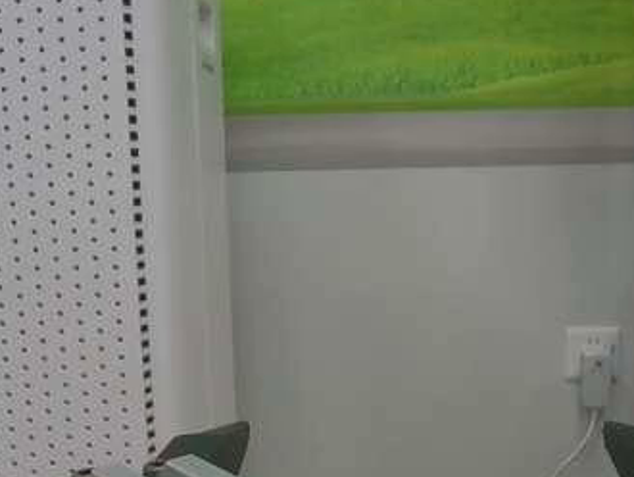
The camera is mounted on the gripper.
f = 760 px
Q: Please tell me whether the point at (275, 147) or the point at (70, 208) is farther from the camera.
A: The point at (275, 147).
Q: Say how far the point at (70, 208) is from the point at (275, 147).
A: 53.0 cm.
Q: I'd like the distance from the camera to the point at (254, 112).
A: 115.5 cm.
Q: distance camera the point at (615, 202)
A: 112.1 cm.
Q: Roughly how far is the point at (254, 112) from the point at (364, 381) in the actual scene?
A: 44.6 cm.
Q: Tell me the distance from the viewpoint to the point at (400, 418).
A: 118.8 cm.
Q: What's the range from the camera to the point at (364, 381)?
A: 118.7 cm.
